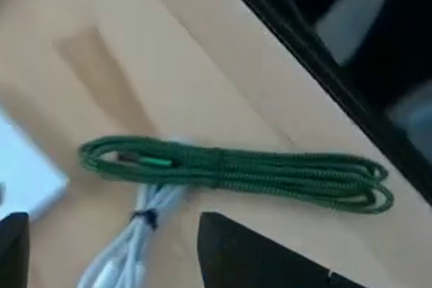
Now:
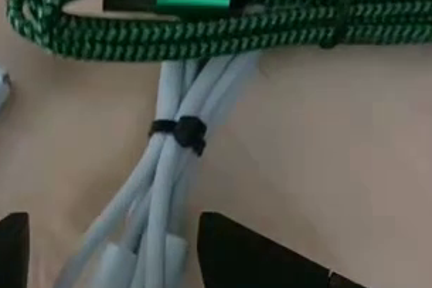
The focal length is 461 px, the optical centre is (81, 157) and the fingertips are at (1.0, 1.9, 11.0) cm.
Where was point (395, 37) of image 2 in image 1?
[242, 188]
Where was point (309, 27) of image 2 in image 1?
[204, 178]
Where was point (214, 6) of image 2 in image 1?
[164, 163]
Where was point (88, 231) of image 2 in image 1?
[97, 257]
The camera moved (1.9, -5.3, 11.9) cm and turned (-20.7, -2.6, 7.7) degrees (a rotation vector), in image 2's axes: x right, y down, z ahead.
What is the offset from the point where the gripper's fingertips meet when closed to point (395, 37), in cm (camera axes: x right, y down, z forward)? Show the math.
In image 1: (242, 188)
Lens distortion: small
With the camera's turn undone = (242, 188) rotated by (20.7, 2.6, -7.7) degrees = (266, -9)
Disparity in x = 266 - 395 = -129 px
Pixels from centre = 266 - 81 = 185 px
Depth = (focal length * move right - pixels from centre * move ahead) / disparity = (461 * 1.9 - 185 * 11.9) / (-129) = (875.9 - 2201.5) / (-129) = -1325.6 / (-129) = 10.3 cm
Right of the camera ~ 7.2 cm
Down from the camera ~ -2.7 cm
From the fingertips = (right, down, depth) - fingertips = (7.2, -2.7, 10.3) - (1.0, 1.9, 11.0) = (6.2, -4.6, -0.7) cm
Would closing now pinch that exact spot? no
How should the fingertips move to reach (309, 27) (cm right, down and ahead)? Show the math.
In image 1: (204, 178)
Lens distortion: small
With the camera's turn undone = (204, 178) rotated by (20.7, 2.6, -7.7) degrees = (225, -14)
Disparity in x = 225 - 309 = -84 px
Pixels from centre = 225 - 81 = 144 px
Depth = (focal length * move right - pixels from centre * move ahead) / disparity = (461 * 1.9 - 144 * 11.9) / (-84) = (875.9 - 1713.6) / (-84) = -837.7 / (-84) = 10.0 cm
Right of the camera = (x - centre x) * depth / focal length = (309 - 81) * 10.0 / 461 = 4.9 cm
Down from the camera = (y - centre y) * depth / focal length = (27 - 157) * 10.0 / 461 = -2.8 cm
From the fingertips = (right, down, depth) - fingertips = (4.9, -2.8, 10.0) - (1.0, 1.9, 11.0) = (3.9, -4.7, -1.0) cm
Would closing now pinch that exact spot? no
